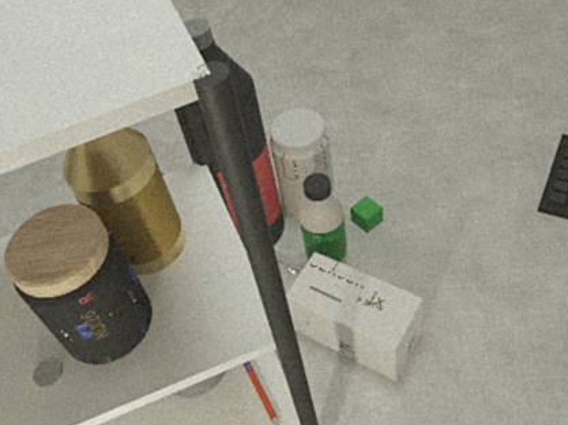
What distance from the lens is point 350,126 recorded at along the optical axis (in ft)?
2.958

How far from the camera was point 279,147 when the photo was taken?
2.313ft

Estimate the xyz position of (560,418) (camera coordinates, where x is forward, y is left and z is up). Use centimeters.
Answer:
(61.4, -26.2, -19.5)

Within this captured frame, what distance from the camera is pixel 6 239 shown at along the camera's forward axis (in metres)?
0.525

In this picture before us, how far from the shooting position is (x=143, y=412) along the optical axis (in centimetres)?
65.7

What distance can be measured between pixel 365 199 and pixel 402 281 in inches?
4.42

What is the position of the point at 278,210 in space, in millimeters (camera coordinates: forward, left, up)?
(761, 7, 3)

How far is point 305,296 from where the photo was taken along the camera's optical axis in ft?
2.130

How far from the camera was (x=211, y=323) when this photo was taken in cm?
44.6

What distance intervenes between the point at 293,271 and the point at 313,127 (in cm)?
17.6

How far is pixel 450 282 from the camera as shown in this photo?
720 millimetres

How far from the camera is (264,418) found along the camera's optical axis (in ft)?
2.090

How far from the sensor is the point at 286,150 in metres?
0.702

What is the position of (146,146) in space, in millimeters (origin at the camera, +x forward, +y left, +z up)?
(420, 95, 46)
